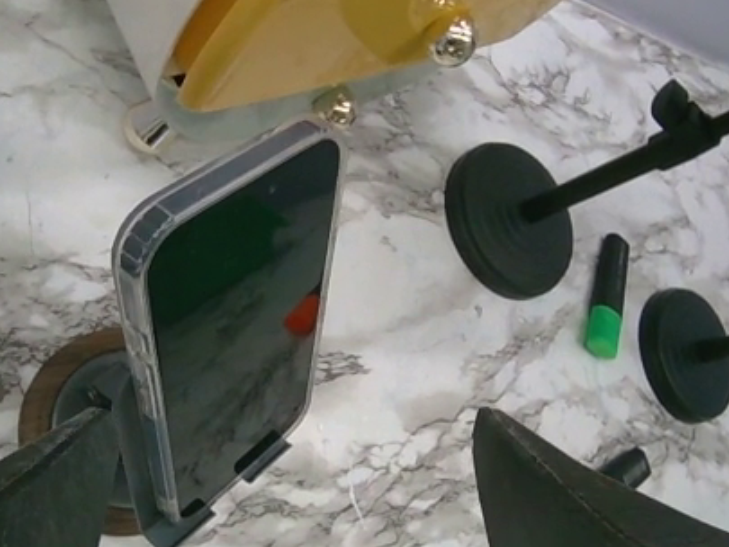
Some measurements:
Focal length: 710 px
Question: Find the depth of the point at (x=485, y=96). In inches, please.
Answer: 21.2 inches, roughly.

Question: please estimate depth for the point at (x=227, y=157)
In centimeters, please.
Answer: I'd estimate 17.6 centimeters.

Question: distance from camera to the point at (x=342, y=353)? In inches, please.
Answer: 15.6 inches, roughly.

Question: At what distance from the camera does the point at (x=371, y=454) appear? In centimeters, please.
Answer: Looks like 38.8 centimeters.

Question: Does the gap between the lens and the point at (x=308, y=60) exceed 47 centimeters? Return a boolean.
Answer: False

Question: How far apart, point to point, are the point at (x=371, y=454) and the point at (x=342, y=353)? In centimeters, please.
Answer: That's roughly 5.9 centimeters.

